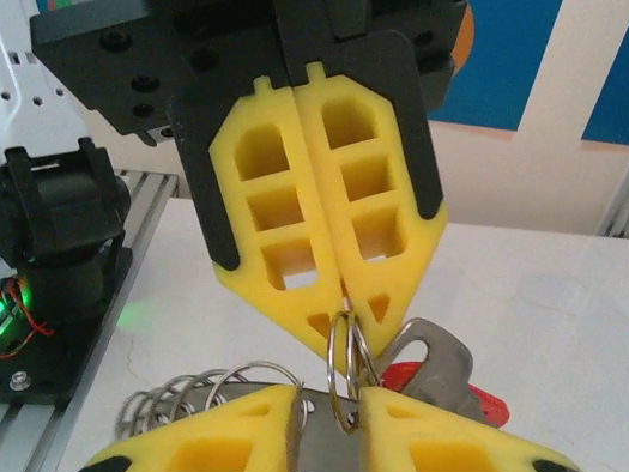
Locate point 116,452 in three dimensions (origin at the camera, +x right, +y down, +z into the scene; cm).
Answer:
(-2.8, 3.0, 6.5)

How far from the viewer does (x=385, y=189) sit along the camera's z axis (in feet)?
0.335

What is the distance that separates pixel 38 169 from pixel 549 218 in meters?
0.737

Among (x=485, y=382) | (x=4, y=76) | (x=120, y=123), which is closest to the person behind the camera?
(x=120, y=123)

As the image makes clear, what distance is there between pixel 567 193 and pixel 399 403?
0.788 m

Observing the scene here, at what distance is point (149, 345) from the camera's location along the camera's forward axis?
39.4cm

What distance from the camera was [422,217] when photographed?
0.097m

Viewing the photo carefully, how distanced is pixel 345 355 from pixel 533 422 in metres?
0.351

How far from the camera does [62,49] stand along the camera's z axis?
0.096 m

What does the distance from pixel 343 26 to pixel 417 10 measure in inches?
1.38

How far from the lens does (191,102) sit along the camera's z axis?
0.096m

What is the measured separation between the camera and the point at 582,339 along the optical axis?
1.581 feet

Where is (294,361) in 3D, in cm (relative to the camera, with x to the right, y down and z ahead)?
(-1.7, 10.7, 40.1)

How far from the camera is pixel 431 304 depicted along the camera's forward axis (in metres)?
0.500

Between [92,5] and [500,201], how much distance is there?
0.741 metres

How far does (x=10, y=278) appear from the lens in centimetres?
38.2

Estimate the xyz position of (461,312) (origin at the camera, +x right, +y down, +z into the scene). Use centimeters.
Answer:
(15.6, 8.1, 49.5)

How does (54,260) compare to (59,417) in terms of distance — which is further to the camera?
(54,260)

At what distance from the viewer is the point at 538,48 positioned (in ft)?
2.077

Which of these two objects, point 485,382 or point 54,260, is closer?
point 54,260

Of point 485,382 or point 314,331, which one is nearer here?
point 314,331

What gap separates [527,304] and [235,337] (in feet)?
1.076

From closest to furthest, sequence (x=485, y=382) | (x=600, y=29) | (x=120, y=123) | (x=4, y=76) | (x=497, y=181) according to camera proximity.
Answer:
(x=120, y=123), (x=4, y=76), (x=485, y=382), (x=600, y=29), (x=497, y=181)
